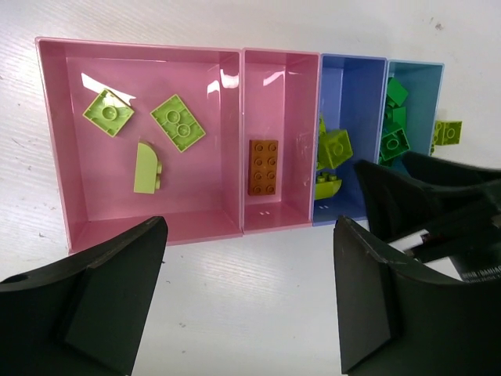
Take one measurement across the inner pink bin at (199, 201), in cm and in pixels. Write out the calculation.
Actual size ≈ 14.9 cm
Opposite edges: (52, 145), (240, 143)
Apparent size = √((240 - 52)² + (145 - 143)²) = 188 px
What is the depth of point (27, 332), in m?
0.065
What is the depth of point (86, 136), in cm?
29.3
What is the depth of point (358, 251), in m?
0.103
